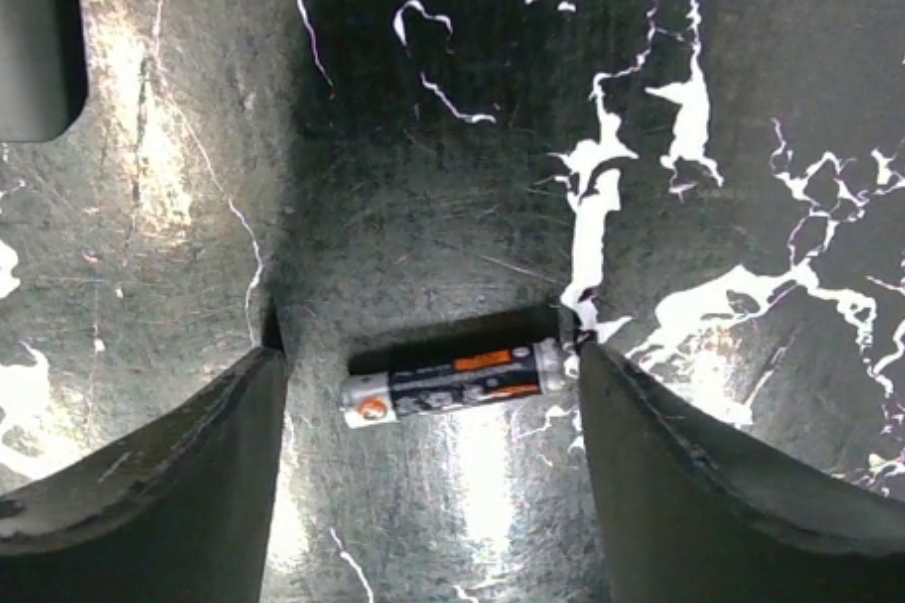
Question: What would a ruler say the battery seen at <526, 369> is, lengthwise? Round it.
Answer: I make the battery seen at <526, 369> about 4 centimeters.

